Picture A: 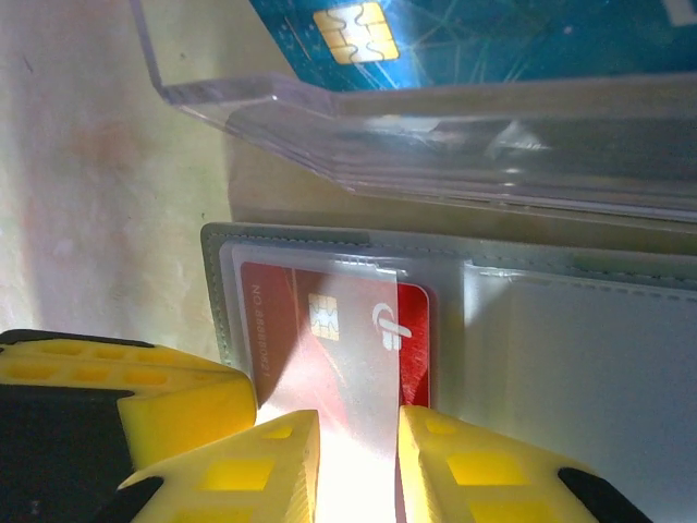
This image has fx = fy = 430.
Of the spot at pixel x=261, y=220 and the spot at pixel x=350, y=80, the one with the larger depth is the spot at pixel x=261, y=220.
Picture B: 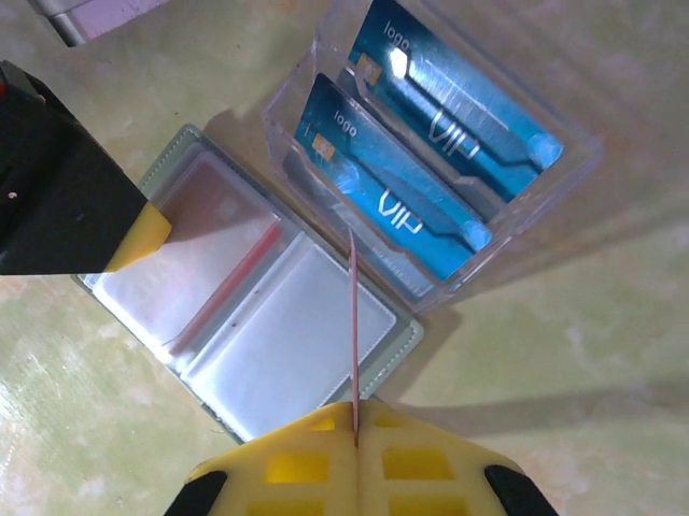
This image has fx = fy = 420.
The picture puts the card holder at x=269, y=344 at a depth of 202 millimeters.
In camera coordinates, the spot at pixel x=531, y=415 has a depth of 189 millimeters.
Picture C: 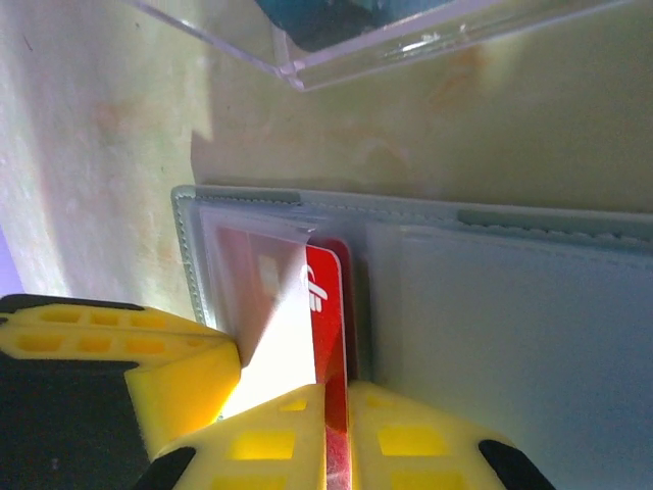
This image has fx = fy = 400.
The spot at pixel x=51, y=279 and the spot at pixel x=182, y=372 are 318 millimeters apart.
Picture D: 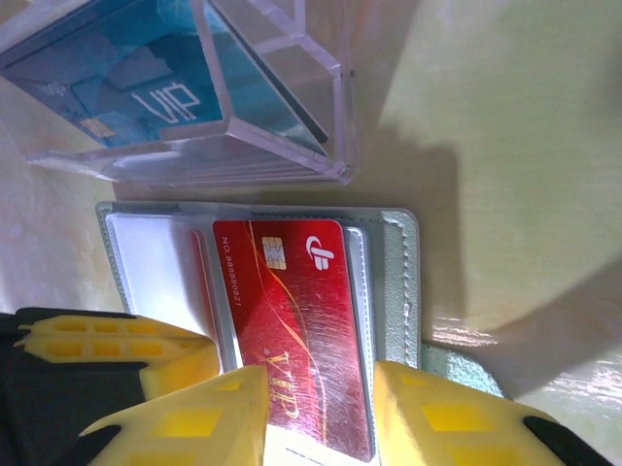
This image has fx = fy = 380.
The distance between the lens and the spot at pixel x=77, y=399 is 104 millimeters.
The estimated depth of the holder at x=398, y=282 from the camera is 105 millimeters.
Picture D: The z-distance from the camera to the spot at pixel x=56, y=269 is 252 millimeters.
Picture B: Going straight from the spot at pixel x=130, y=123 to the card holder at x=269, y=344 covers 142 millimeters.
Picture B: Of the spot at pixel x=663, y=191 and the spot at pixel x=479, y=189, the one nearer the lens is the spot at pixel x=479, y=189.
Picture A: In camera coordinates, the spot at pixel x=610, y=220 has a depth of 69 millimeters.
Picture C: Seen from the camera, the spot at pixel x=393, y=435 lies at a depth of 71 millimeters.
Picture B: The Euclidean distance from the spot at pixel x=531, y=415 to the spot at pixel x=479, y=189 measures 113 millimeters.
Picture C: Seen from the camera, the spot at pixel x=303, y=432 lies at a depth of 68 millimeters.
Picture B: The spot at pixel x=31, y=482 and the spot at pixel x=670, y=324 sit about 332 millimeters from each other.
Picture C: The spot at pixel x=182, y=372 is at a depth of 104 millimeters.
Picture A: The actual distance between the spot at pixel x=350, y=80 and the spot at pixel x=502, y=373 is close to 59 millimeters.
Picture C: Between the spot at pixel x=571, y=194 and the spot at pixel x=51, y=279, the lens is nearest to the spot at pixel x=571, y=194.
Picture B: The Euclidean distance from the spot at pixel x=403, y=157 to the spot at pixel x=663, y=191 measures 122 millimeters.
